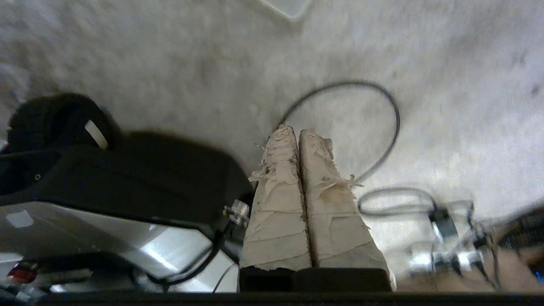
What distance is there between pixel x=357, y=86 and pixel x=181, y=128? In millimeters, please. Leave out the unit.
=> 306
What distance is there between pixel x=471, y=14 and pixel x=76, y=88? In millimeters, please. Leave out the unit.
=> 591
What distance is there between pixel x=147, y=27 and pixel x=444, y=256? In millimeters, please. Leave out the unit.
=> 980
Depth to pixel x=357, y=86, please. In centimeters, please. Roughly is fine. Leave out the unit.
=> 44
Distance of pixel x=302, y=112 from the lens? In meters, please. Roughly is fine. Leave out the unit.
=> 0.47
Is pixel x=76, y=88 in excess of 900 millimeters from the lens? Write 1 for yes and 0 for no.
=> 0
